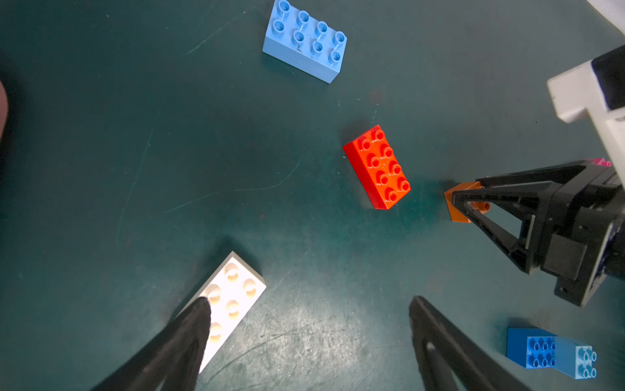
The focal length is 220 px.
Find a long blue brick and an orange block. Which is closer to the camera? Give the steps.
Long blue brick: pixel (302, 42), depth ≈ 16.7 cm
Orange block: pixel (482, 207), depth ≈ 21.4 cm
Comparison: 16.7 < 21.4
Answer: long blue brick
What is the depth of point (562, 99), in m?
0.121
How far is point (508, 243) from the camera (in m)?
0.191
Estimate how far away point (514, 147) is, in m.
0.279
